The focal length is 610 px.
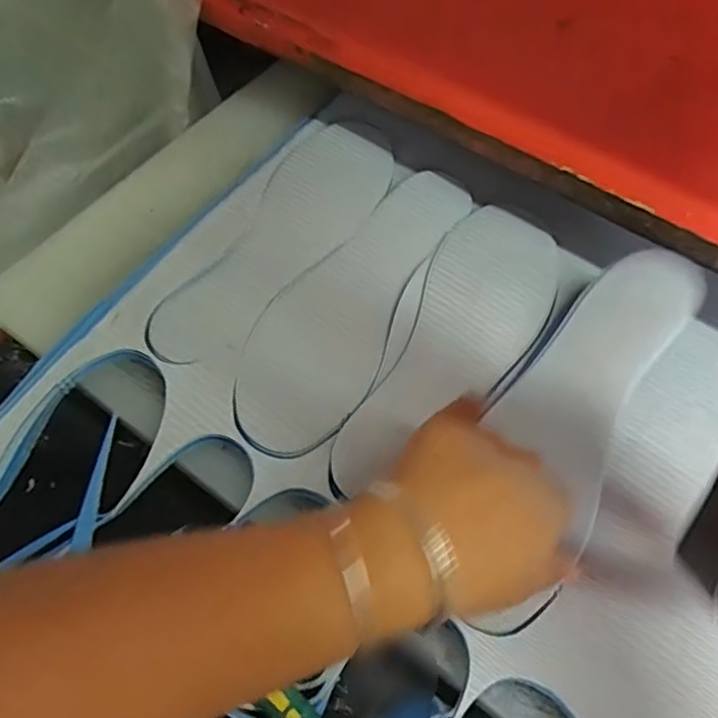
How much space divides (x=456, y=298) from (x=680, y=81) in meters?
0.190

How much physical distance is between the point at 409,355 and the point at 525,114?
18.7 cm

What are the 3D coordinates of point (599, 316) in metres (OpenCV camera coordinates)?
(0.160, -0.028, 0.404)

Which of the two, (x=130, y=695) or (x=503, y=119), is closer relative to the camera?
(x=130, y=695)

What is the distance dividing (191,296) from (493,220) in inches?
9.57

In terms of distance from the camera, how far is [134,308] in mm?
439

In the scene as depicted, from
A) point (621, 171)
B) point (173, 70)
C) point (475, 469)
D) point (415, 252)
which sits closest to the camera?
point (475, 469)

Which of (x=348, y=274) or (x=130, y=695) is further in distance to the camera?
(x=348, y=274)

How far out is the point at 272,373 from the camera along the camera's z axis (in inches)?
16.51

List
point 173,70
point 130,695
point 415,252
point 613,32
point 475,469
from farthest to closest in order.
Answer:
point 173,70 > point 415,252 > point 613,32 > point 475,469 > point 130,695

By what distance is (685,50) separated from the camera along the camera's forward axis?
34.0 centimetres

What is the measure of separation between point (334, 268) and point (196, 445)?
162 millimetres

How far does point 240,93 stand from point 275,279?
0.218 m

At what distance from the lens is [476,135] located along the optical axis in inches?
18.21

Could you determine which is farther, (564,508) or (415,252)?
(415,252)

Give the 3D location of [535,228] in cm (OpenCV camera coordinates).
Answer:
(14.1, -10.4, 48.4)

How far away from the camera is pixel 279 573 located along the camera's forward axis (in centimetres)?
23.8

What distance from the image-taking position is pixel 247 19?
510 millimetres

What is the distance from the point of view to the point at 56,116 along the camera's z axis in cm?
57.8

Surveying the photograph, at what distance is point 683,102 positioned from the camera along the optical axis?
356 mm

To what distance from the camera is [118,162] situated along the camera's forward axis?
0.539 m

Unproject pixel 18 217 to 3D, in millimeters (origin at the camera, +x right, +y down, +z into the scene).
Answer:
(-344, -143, 614)

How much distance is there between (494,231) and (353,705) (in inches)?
13.68
